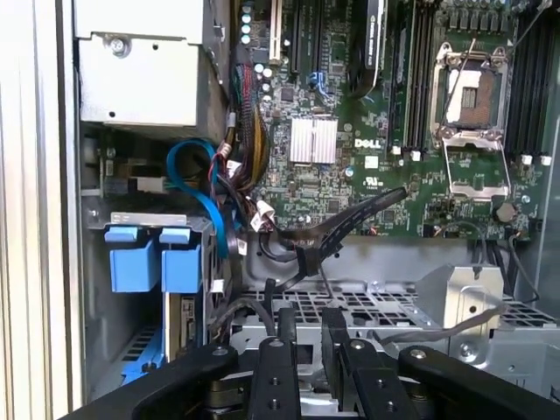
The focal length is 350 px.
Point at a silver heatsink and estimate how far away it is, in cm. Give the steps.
Location: (314, 141)
Edges: (289, 139), (336, 141)
Size in the image = sqrt((336 - 289)^2 + (141 - 139)^2) = 47 px
Actual size: about 4.4 cm
Depth = focal length * actual size / size in the image = 350 * 4.4 / 47 = 32.8 cm
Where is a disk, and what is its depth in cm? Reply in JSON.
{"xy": [182, 319], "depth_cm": 21.6}
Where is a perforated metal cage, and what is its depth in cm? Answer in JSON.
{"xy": [394, 308], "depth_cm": 32.4}
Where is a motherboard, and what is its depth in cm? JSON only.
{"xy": [350, 175], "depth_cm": 33.6}
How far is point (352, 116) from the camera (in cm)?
33.5
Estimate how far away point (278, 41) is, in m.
0.309
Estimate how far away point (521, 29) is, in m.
0.335
